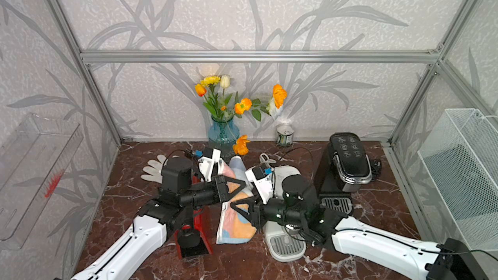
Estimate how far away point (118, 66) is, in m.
1.007
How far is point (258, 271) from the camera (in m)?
0.885
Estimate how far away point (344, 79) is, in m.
1.058
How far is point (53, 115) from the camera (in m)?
0.866
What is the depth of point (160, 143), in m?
1.250
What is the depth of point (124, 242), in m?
0.512
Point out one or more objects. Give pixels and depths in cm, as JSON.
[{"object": "blue glass vase with flowers", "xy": [223, 131], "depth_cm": 106.8}, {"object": "small green can", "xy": [285, 134], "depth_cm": 118.0}]
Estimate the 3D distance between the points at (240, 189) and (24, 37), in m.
0.688
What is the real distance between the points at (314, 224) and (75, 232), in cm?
81.3
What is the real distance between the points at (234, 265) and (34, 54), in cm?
82.5
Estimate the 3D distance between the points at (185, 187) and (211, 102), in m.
0.486
